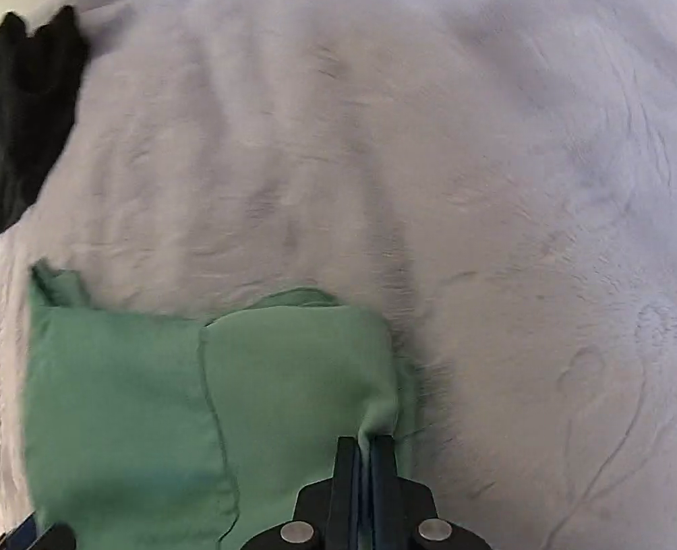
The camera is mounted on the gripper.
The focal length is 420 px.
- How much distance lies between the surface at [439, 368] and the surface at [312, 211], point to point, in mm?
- 72mm.
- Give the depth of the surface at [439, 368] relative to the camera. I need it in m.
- 0.108m.
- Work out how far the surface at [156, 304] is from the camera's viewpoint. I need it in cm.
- 19.3cm.
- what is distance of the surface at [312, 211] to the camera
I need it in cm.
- 14.8cm.
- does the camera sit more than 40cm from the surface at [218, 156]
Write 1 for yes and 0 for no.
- 0
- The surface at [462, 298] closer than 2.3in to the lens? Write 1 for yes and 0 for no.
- 0
